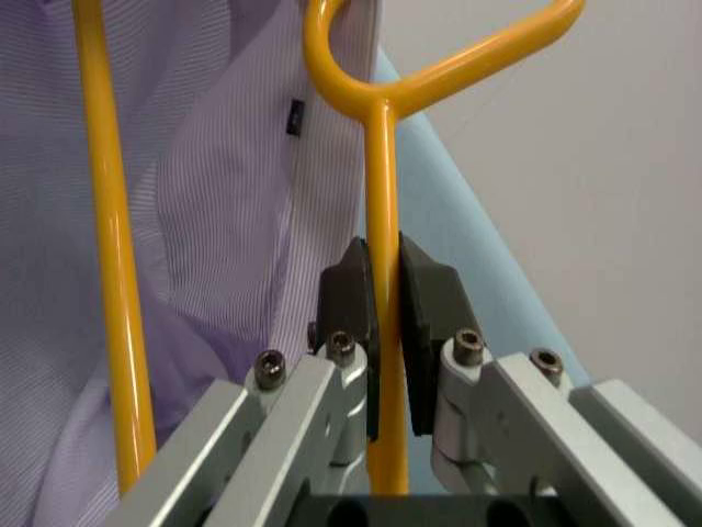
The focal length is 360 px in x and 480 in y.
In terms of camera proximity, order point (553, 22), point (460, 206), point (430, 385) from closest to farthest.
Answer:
point (430, 385)
point (553, 22)
point (460, 206)

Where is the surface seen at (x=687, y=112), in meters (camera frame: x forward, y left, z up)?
(0.522, -0.506, 0.169)

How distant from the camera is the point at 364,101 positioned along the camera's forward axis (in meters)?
0.13

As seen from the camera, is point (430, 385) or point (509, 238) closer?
point (430, 385)

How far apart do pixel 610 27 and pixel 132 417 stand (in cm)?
73.2

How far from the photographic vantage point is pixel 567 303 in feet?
1.86

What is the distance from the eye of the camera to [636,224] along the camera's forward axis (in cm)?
54.0

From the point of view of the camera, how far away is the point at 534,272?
58.5 cm

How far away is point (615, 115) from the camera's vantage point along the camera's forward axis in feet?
1.81

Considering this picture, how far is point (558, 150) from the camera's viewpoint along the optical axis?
1.899ft

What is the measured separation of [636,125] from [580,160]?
0.274 ft

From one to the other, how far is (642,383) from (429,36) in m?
0.55

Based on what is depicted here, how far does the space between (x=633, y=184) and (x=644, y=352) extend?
194 mm

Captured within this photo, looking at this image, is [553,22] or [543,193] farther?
[543,193]

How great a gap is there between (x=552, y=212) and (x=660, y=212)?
147 mm

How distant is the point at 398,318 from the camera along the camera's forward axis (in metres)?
0.12

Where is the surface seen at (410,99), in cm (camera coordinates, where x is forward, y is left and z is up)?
(12.9, -2.3, 4.5)

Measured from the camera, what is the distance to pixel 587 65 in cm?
56.7

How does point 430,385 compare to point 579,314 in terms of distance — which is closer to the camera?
point 430,385

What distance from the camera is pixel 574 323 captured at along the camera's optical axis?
1.851ft

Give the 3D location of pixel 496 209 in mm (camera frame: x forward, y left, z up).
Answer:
(608, -256, 71)

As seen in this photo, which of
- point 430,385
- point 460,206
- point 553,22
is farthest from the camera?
point 460,206

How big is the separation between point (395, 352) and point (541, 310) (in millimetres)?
480
